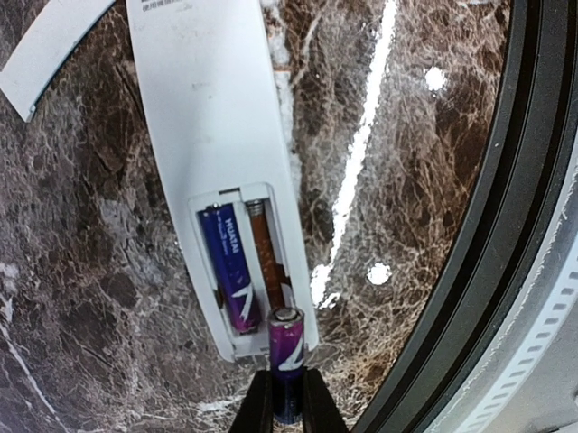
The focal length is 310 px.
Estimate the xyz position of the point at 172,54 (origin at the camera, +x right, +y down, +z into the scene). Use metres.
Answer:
(-0.027, -0.041, 0.067)

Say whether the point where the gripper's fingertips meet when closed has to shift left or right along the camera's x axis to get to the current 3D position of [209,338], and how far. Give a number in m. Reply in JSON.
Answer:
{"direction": "left", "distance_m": 0.033}

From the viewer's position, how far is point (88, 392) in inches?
5.31

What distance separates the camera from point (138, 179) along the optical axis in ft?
0.323

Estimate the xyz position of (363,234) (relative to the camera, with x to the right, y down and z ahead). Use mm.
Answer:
(30, 6, 110)

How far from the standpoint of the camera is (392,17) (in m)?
0.085

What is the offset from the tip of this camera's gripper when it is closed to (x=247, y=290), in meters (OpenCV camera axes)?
(-0.013, -0.032, 0.000)

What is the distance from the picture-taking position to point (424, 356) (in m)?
0.134

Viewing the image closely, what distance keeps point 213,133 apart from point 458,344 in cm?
15.1

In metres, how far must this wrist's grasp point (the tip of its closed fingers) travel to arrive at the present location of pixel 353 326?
0.043

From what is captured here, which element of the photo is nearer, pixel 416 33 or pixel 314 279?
pixel 416 33

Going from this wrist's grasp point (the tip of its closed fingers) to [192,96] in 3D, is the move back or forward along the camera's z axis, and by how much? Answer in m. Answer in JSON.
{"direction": "back", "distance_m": 0.021}

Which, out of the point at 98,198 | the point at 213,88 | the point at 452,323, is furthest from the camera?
the point at 452,323

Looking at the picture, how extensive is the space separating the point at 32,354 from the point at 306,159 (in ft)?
0.594

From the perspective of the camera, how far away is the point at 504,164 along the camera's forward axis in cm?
10.5

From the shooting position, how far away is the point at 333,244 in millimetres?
110

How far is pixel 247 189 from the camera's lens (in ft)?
0.271

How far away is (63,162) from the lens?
0.094 meters

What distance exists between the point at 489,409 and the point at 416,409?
73mm

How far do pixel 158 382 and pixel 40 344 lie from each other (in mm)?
71

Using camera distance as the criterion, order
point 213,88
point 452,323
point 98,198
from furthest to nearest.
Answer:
point 452,323
point 98,198
point 213,88

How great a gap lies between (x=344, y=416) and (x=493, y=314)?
98 millimetres

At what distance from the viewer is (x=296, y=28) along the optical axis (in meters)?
0.085

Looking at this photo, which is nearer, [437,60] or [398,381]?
[437,60]

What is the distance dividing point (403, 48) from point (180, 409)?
0.636 ft

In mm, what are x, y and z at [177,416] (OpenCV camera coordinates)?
(-58, 110, 141)

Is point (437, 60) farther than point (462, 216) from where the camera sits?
No
